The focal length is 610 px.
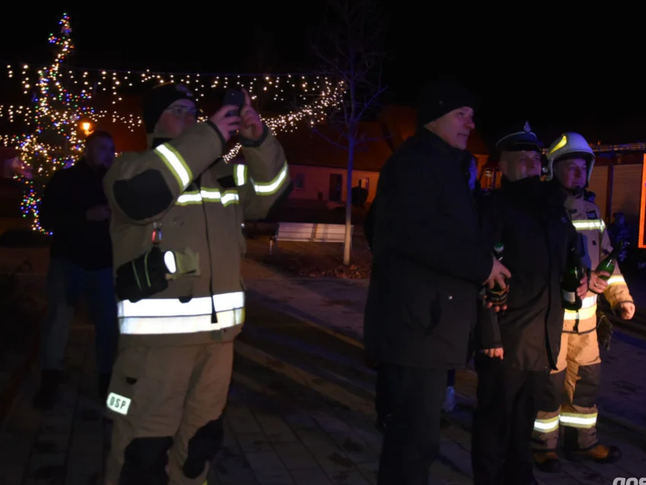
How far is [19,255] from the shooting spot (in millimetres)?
14042

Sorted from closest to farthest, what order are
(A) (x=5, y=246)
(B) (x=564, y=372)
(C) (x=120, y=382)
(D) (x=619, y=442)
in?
(C) (x=120, y=382) → (B) (x=564, y=372) → (D) (x=619, y=442) → (A) (x=5, y=246)

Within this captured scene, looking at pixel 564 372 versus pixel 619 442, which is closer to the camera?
pixel 564 372

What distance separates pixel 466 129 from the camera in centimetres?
290

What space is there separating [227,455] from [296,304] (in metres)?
5.43

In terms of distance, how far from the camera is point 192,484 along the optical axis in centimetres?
280

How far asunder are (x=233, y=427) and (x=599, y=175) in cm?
1411

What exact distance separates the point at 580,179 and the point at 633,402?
2.64 m

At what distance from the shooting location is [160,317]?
8.46ft

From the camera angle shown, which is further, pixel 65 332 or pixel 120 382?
pixel 65 332

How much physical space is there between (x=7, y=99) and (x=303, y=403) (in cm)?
2890

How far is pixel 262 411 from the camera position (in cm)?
488

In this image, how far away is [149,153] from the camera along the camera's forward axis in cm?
252

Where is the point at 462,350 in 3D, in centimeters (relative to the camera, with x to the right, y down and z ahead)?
(63, 49, 273)

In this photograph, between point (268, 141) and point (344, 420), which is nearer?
point (268, 141)

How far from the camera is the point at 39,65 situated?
1340 centimetres

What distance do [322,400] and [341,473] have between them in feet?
4.54

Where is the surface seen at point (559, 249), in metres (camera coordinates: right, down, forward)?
(1.35, 0.04, 3.42)

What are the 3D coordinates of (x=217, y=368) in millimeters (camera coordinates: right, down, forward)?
(-464, 557, 2749)

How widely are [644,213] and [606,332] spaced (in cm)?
1210

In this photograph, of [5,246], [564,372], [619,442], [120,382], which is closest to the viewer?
[120,382]

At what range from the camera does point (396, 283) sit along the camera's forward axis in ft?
9.03

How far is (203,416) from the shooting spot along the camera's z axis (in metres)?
2.73
